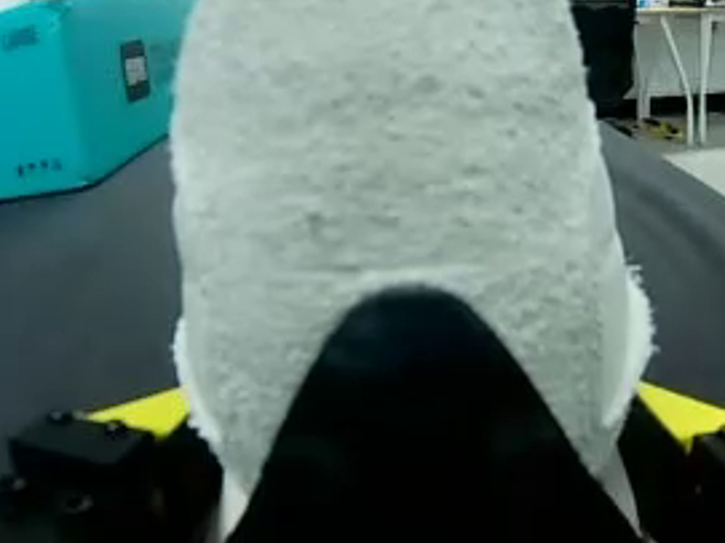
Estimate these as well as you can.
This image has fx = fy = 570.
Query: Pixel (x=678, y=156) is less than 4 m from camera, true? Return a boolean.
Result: true
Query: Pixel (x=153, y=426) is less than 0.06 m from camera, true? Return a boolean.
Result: false
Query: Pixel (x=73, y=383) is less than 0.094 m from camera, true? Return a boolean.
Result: false
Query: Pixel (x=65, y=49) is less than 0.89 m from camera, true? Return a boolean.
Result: true
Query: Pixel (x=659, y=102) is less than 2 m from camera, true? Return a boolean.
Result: false
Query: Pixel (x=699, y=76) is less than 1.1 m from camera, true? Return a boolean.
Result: false
